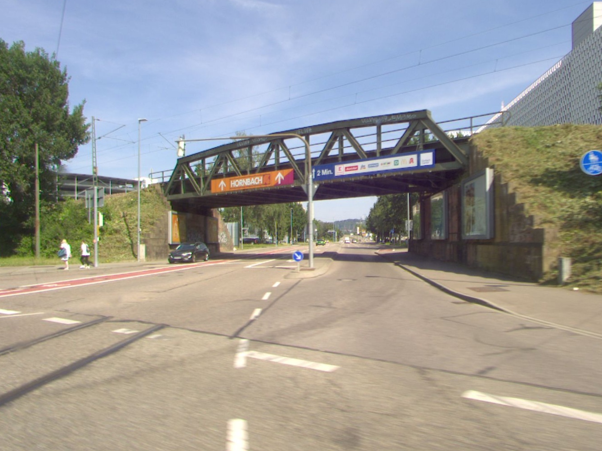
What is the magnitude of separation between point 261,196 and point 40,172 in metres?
17.5

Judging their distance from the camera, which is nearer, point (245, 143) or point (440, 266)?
point (440, 266)

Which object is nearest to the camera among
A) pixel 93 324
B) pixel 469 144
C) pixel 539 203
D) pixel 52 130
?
pixel 93 324

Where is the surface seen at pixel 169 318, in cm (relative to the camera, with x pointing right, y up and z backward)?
(-251, -173, -865)

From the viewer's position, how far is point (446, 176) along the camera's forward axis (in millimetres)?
27668

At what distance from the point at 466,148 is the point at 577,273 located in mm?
12878

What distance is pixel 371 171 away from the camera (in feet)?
87.8

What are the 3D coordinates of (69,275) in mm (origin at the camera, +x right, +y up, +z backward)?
(-10711, -2239, -21460)

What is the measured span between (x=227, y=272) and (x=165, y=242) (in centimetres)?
1985

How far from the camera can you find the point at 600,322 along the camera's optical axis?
300 inches

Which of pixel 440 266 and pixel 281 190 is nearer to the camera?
pixel 440 266

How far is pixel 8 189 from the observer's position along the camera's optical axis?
4164 centimetres

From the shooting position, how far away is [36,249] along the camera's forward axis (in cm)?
3717

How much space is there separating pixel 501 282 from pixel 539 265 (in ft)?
4.28

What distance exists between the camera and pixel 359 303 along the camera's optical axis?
10.5 m

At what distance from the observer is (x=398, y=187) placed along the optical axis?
34389 mm

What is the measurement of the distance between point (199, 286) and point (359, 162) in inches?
599

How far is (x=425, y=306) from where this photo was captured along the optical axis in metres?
9.99

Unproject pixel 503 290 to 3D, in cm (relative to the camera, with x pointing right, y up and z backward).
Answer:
(572, -177, -1198)

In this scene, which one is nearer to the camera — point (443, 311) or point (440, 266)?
point (443, 311)

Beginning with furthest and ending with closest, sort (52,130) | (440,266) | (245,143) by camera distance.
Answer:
(52,130) > (245,143) > (440,266)

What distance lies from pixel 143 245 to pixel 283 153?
1298cm

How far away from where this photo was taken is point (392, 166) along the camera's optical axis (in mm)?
25781
